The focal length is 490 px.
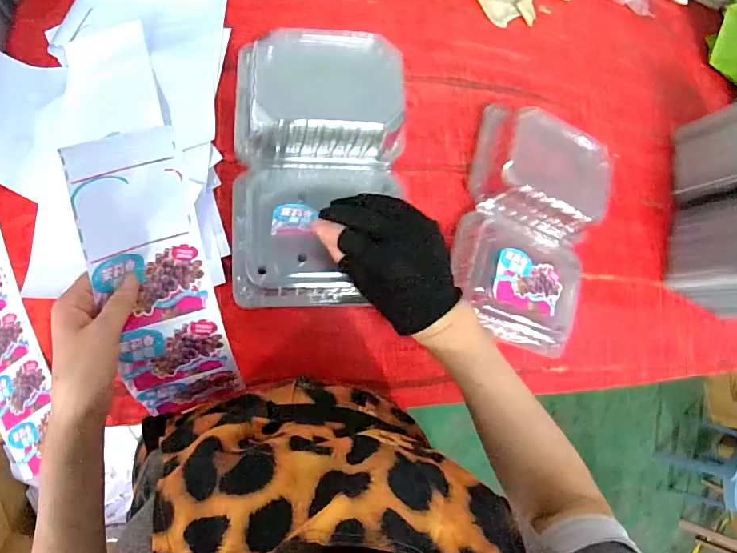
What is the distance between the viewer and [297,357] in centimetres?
54.7

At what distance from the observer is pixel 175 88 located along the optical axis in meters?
0.531

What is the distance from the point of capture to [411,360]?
579 mm

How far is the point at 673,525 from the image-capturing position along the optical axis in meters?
1.999

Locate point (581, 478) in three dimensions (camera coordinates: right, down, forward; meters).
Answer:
(0.192, 0.171, 0.378)

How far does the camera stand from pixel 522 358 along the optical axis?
63.3 centimetres

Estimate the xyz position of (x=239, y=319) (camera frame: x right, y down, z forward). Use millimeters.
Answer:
(-148, 47, 549)

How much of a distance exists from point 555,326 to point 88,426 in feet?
1.725

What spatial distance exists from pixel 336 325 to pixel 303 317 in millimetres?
40

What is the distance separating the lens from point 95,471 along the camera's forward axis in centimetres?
31.6

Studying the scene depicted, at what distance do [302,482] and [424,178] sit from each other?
0.460m

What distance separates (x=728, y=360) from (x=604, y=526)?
0.661 metres

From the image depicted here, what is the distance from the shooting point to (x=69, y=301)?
12.57 inches

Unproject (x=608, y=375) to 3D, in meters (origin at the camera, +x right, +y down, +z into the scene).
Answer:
(0.360, 0.135, 0.659)

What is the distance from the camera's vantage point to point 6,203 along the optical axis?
483 mm

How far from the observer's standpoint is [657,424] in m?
1.950
